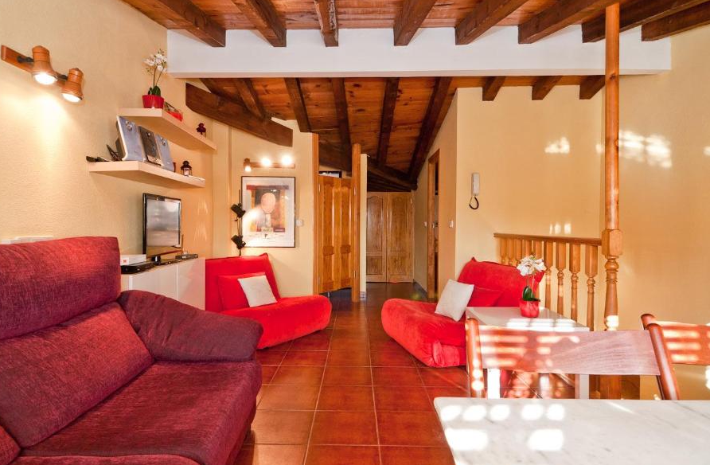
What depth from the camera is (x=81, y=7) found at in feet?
7.68

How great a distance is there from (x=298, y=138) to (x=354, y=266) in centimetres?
218

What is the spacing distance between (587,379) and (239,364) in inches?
65.1

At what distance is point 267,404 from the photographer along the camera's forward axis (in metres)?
2.54

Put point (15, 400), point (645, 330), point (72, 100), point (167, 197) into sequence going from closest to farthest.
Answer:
point (645, 330), point (15, 400), point (72, 100), point (167, 197)

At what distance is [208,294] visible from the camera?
3.80 m

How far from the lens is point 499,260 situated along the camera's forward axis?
4.52 m

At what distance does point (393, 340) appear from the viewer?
3908mm

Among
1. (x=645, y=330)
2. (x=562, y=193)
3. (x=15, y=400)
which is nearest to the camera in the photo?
(x=645, y=330)

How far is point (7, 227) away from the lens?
1877 millimetres

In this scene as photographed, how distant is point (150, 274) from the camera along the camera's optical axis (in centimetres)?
247

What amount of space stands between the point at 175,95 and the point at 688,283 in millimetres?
5017

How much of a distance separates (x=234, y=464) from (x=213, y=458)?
2.34 feet

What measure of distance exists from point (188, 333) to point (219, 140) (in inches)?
137

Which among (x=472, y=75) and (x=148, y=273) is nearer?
(x=148, y=273)

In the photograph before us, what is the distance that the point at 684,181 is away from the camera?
10.9 feet

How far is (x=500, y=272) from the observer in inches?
141

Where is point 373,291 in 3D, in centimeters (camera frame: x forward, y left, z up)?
(680, -34, -105)

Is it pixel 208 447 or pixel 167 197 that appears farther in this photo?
pixel 167 197

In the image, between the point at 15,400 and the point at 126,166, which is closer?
the point at 15,400

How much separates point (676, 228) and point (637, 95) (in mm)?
1392

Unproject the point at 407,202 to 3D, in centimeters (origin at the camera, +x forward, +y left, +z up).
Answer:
(804, -113, 65)

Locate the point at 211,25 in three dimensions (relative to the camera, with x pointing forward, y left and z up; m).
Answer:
(3.21, 1.23, 1.79)
